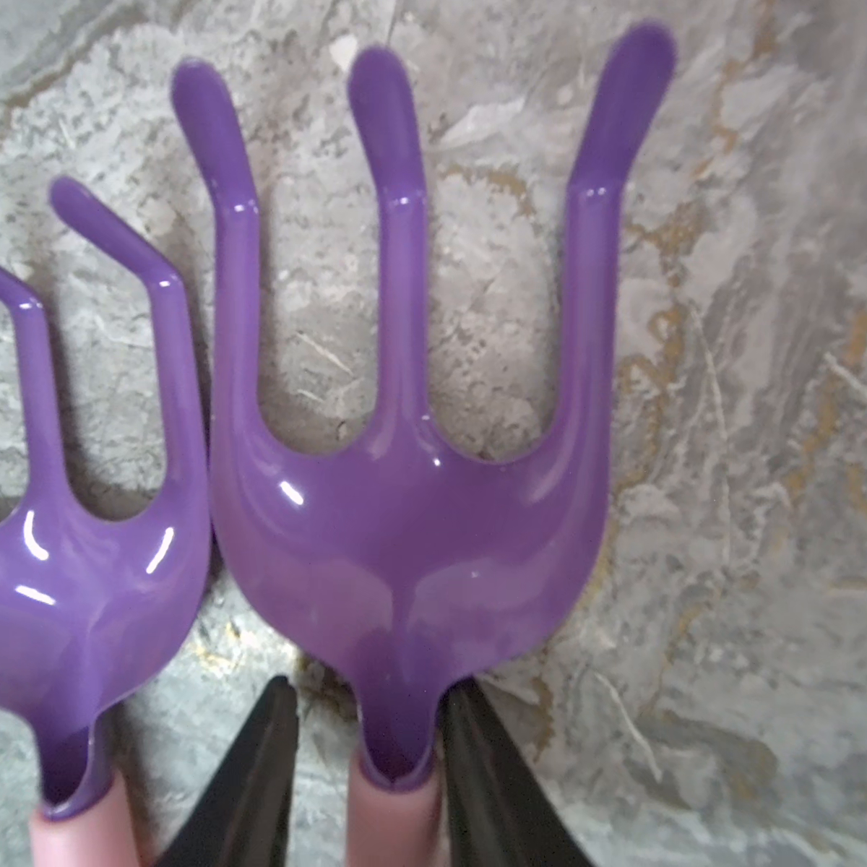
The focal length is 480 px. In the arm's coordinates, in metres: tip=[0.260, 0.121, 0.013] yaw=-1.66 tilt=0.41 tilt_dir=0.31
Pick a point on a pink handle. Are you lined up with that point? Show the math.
Pink handle: at (394, 830)
Where the gripper would land: (377, 703)
Gap right in the picture: about 0.005 m
Gap up in the picture: about -0.013 m
Picture right, in the arm's axes = (cos(yaw), sin(yaw)) = (cos(-1.66), sin(-1.66)) = (-0.089, -0.996)
Picture up, in the arm's axes = (-sin(yaw), cos(yaw)) = (0.996, -0.089)
Move = gap right * picture right + gap up * picture up = 0.005 * (-0.089, -0.996) + (-0.013) * (0.996, -0.089) = (-0.013, -0.004) m
Goal = tip + move = (0.260, 0.121) + (-0.013, -0.004) = (0.247, 0.117) m
Length of the move = sqrt((-0.013)^2 + (-0.004)^2) = 0.014 m
Lined up (within 0.02 m)? 0.014 < 0.02, so yes
